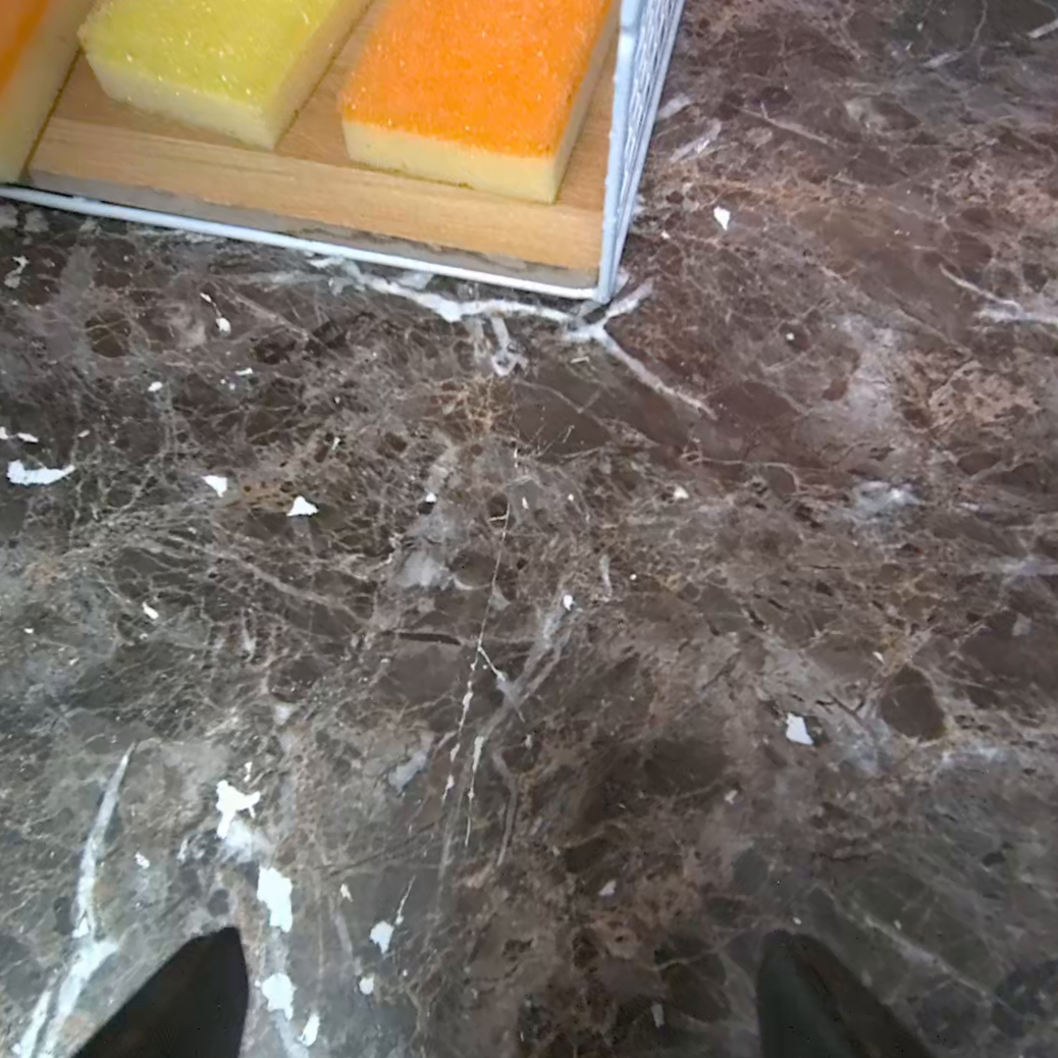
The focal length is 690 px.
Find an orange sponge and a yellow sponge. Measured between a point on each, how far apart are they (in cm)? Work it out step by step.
Orange sponge: pixel (466, 95), depth ≈ 20.9 cm
Yellow sponge: pixel (214, 32), depth ≈ 22.3 cm
Offset in the image plane ≈ 8.7 cm
Depth offset = 22.3 − 20.9 = 1.4 cm
Distance = √(offset in the image plane² + depth offset²) = √(8.7² + 1.4²) = 8.8 cm
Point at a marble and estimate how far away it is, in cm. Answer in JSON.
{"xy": [894, 592], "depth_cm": 18.7}
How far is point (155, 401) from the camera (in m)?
0.220
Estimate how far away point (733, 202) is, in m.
0.231
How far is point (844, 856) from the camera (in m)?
0.168
